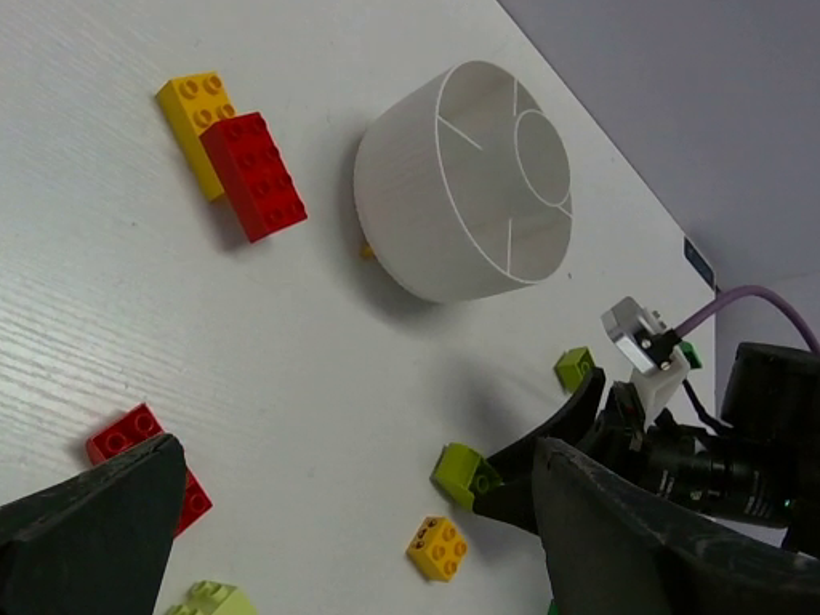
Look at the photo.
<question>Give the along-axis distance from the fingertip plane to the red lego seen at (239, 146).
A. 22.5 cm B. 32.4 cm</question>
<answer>A. 22.5 cm</answer>
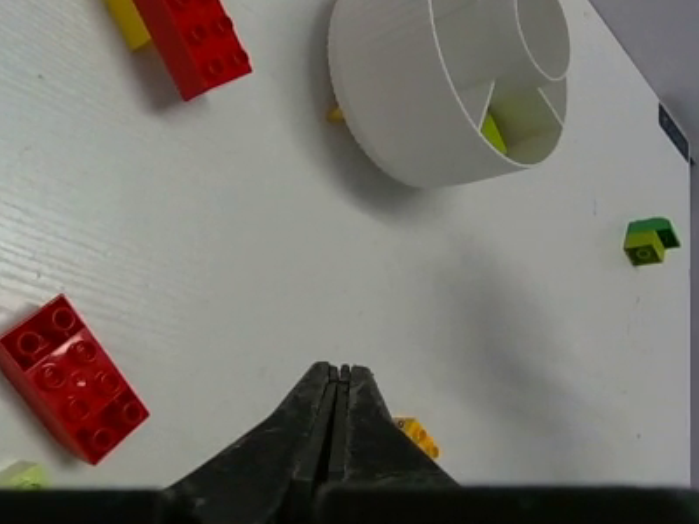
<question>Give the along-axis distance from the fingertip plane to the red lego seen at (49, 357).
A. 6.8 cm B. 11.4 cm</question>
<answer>A. 6.8 cm</answer>
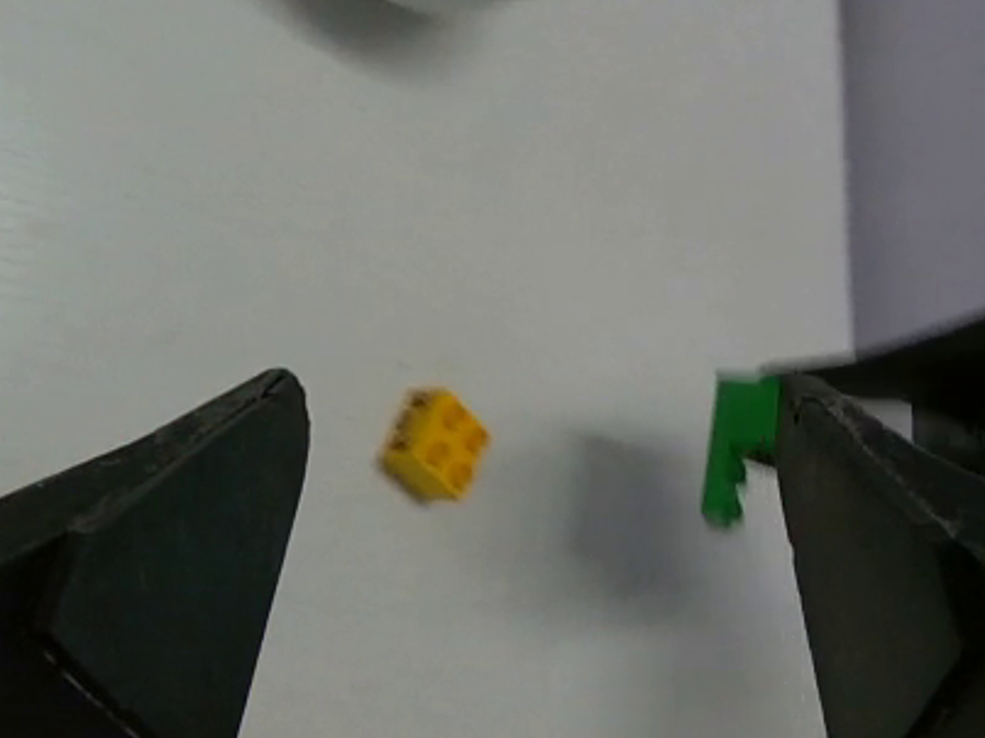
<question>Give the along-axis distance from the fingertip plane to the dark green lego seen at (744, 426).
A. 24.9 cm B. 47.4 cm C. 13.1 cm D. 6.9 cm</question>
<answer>C. 13.1 cm</answer>
